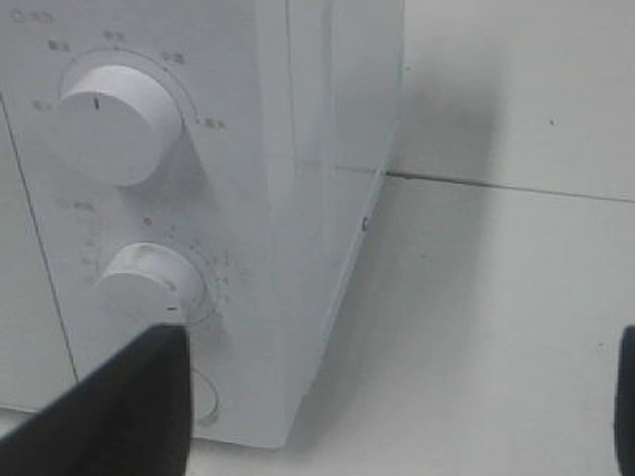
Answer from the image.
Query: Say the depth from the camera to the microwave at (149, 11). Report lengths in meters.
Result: Roughly 0.250 meters.
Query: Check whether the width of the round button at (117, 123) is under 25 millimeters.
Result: No
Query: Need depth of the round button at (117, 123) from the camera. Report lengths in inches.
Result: Close to 10.0 inches.
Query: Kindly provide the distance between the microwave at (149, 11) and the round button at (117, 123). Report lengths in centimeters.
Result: Roughly 3.7 centimeters.
